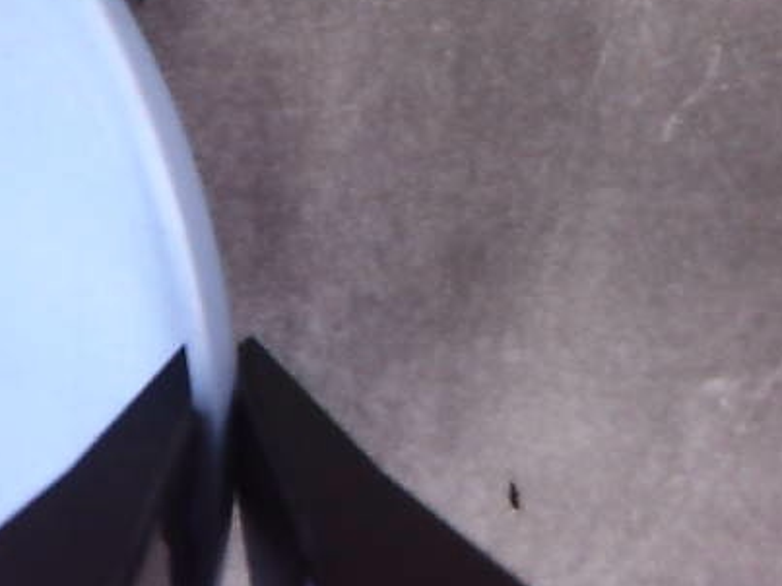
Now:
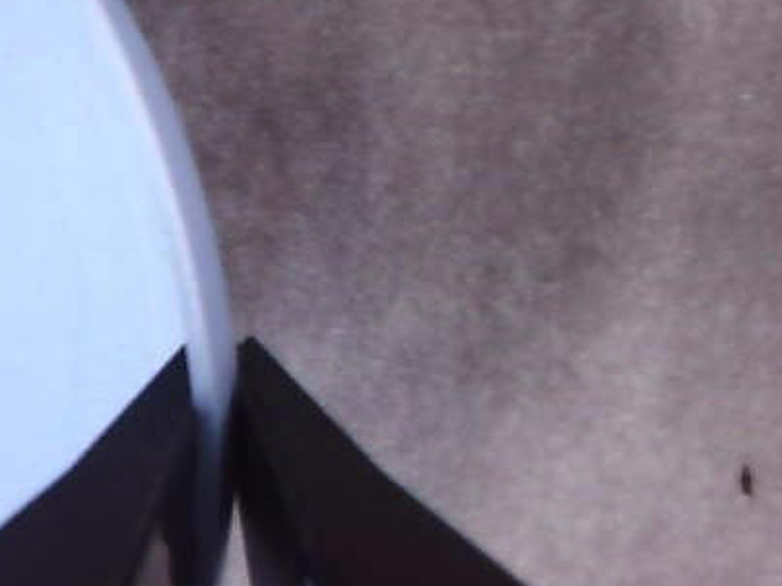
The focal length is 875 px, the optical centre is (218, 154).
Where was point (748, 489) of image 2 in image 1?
[515, 503]
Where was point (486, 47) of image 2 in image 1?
[273, 123]
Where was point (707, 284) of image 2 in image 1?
[466, 319]
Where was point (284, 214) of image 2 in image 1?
hidden
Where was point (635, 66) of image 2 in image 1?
[394, 132]
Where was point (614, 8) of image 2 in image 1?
[373, 83]
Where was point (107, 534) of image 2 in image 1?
on the gripper
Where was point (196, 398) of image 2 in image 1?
on the gripper
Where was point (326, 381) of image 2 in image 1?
hidden
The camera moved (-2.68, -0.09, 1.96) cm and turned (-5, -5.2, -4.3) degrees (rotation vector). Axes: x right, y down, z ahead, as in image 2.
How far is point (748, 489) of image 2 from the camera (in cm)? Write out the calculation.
Match in image 1: (515, 503)
Lens distortion: small
Without the rotation = (515, 503) rotated by (5, 5.2, 4.3) degrees = (571, 451)
Disparity in x = 571 - 748 = -177 px
Pixels from centre = 571 - 218 = 353 px
Depth = (focal length * move right - pixels from centre * move ahead) / disparity = (875 * (-2.68) - 353 * 1.96) / (-177) = (-2345 - 691.88) / (-177) = -3036.88 / (-177) = 17.2 cm
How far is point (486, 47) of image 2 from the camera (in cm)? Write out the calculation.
Match in image 1: (273, 123)
Lens distortion: small
Without the rotation = (273, 123) rotated by (5, 5.2, 4.3) degrees = (359, 53)
Disparity in x = 359 - 486 = -127 px
Pixels from centre = 359 - 218 = 141 px
Depth = (focal length * move right - pixels from centre * move ahead) / disparity = (875 * (-2.68) - 141 * 1.96) / (-127) = (-2345 - 276.36) / (-127) = -2621.36 / (-127) = 20.6 cm
